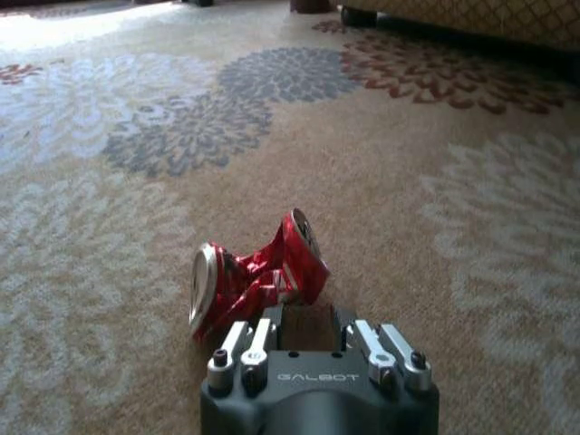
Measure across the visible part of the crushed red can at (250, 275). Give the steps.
Actual size ≈ 10.4 cm
Endpoints: (190, 299), (318, 250)
Apparent size = √((318 − 190)² + (299 − 250)²) = 137 px
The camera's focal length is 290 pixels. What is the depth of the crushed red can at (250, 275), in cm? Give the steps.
Depth = focal length × actual size ÷ apparent size = 290 × 10.4 ÷ 137 = 22.0 cm
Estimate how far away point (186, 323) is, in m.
0.240
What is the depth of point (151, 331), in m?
0.236
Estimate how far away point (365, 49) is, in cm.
80.9
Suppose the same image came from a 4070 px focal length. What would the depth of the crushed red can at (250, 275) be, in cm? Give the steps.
Depth = focal length × actual size ÷ apparent size = 4070 × 10.4 ÷ 137 = 309.0 cm
